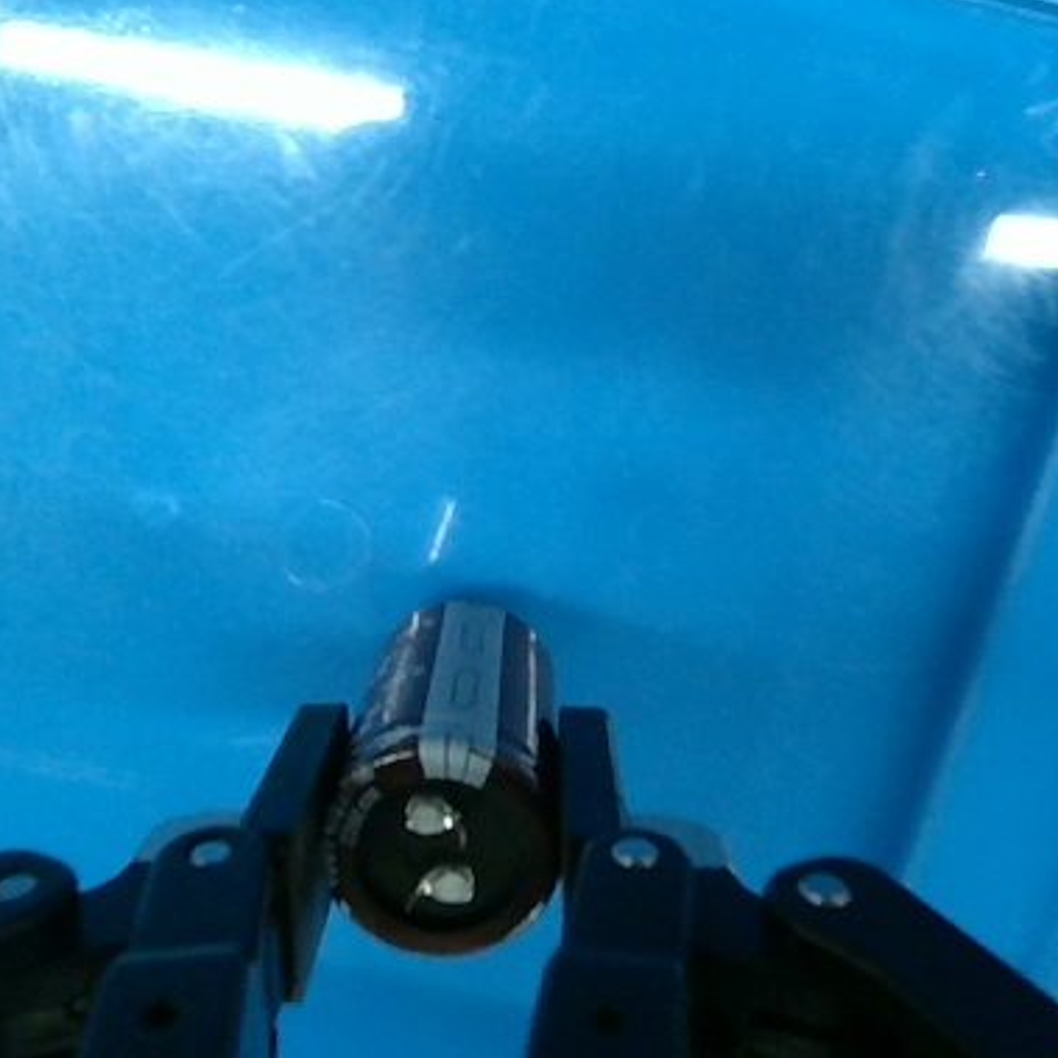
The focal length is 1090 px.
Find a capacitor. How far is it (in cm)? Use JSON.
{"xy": [442, 819], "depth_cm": 13.5}
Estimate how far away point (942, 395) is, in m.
0.176
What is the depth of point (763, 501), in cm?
18.1
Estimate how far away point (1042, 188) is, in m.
0.169
